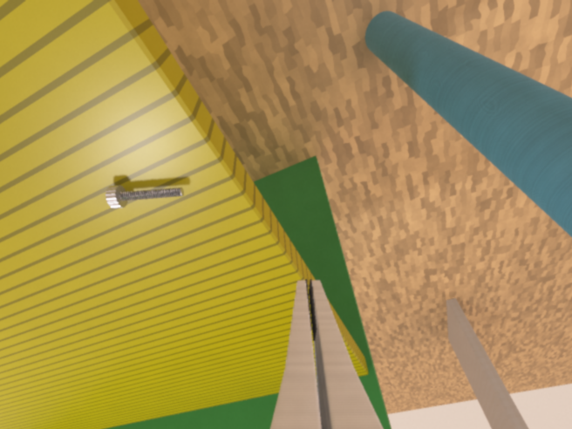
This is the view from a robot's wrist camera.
From the hand's current position, point (205,379) is to the left.
Lining my fingers up with the bolt takes a sideways move of 11.0 centimeters to the left.
For the fingertips to be even with the bolt, the arm must advance 8.6 centimeters.
For the fingertips to be even with point (205,379), the arm must advance 11.3 centimeters.
To center on point (553,190), the arm must translate right.
